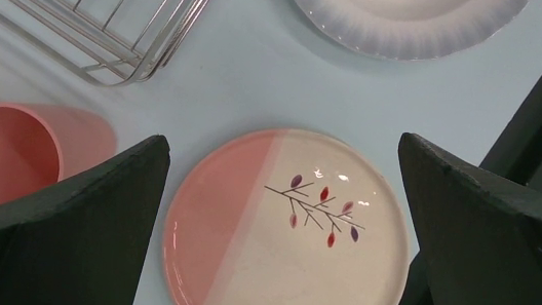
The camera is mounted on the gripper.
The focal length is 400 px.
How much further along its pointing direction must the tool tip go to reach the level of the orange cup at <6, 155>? 0.07 meters.
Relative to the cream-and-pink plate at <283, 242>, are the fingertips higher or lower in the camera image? Higher.
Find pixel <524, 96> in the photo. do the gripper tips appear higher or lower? Lower.
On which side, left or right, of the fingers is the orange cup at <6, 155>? Left.
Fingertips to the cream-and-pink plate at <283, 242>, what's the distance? 0.22 meters.
